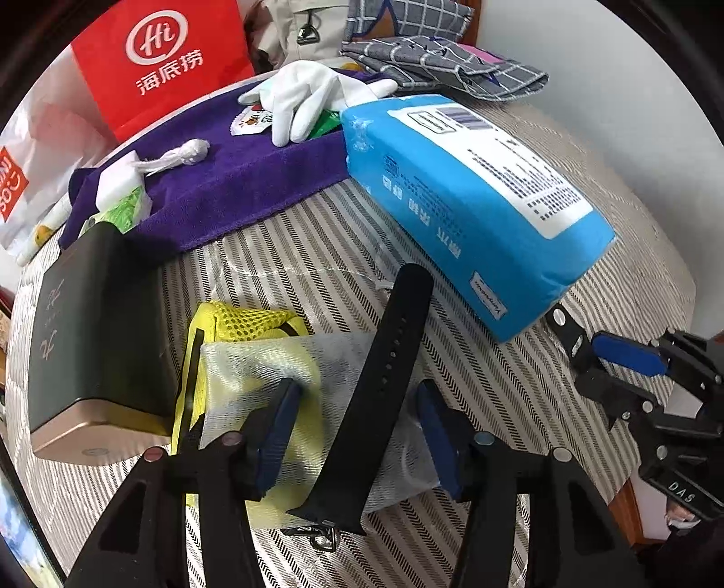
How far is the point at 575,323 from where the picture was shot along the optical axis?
0.136 metres

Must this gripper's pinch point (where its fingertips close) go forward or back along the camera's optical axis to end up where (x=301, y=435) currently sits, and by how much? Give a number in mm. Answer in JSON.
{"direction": "back", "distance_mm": 26}

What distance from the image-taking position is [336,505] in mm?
85

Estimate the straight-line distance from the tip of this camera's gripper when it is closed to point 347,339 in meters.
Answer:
0.023

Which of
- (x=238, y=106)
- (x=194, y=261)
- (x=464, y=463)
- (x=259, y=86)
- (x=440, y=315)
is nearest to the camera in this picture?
(x=464, y=463)

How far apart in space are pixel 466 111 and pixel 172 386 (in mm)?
244

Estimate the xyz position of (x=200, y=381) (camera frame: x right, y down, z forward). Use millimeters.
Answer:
(-73, 32, 112)

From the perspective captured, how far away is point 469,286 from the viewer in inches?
5.09

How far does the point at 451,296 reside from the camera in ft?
0.476

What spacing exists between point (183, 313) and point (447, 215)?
0.511ft

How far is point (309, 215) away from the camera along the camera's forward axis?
0.571 ft

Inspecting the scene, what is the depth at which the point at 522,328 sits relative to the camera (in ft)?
0.346

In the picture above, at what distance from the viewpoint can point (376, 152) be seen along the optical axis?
0.134m

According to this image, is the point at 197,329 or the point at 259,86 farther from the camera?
the point at 259,86

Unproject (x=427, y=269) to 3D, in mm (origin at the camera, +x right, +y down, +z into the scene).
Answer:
(39, -25, 153)

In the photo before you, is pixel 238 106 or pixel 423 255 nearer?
pixel 423 255

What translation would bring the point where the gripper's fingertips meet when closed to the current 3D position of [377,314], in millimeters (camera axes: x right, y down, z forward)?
(10, -35, 12)

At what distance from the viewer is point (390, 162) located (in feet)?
0.420

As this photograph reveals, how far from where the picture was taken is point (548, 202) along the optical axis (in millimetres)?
98

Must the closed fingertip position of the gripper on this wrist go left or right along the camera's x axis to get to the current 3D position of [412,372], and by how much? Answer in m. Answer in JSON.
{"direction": "right", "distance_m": 0.024}

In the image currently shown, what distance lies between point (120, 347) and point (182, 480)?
2.91 inches

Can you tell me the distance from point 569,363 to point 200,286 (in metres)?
0.230

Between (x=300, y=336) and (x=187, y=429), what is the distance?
71 millimetres

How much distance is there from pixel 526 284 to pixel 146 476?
0.141 metres

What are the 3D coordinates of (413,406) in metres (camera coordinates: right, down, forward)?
(0.025, 0.041, 0.117)

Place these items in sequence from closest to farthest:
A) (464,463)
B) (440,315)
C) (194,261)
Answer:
(464,463) < (440,315) < (194,261)

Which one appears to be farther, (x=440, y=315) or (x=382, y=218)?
(x=382, y=218)
